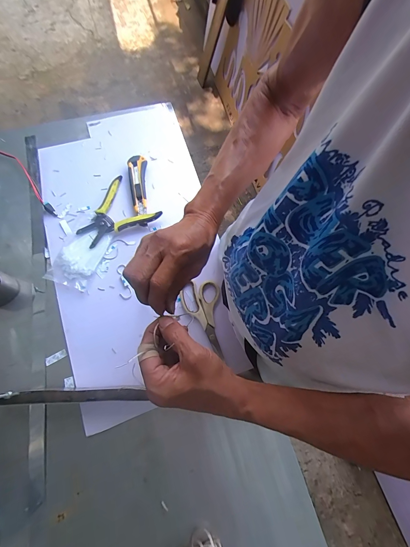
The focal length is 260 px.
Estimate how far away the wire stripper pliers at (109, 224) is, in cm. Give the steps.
Edges: (121, 182), (76, 233)
Physical size across the view: about 14.2 cm
Size in pixels = sqrt((121 - 76)^2 + (233 - 182)^2) = 68 px
Distance from the camera = focal length * physical size / size in pixels = 260 * 14.2 / 68 = 54.3 cm
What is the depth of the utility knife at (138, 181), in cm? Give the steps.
Edges: (137, 155), (137, 214)
Physical size across the view: about 12.9 cm
Size in pixels = 214 - 155 = 59 px
Distance from the camera = focal length * physical size / size in pixels = 260 * 12.9 / 59 = 56.8 cm
